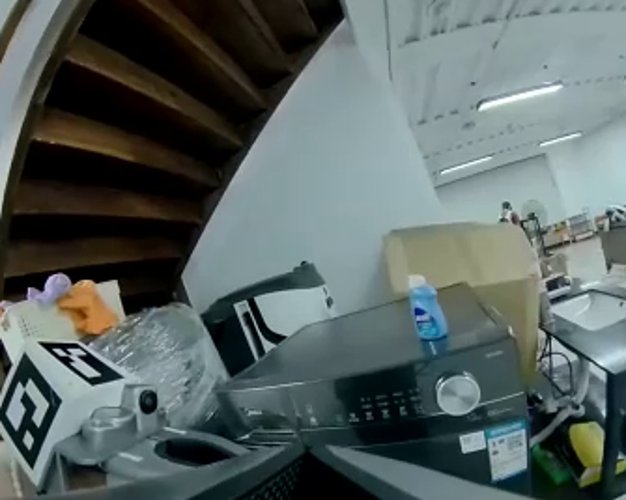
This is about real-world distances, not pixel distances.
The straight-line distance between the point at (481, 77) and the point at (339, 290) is 3.0 m.
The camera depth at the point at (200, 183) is 1.6 m.
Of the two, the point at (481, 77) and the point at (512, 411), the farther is the point at (481, 77).
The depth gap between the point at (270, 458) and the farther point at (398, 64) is 2.1 m.
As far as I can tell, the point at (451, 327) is 0.5 m from the camera.
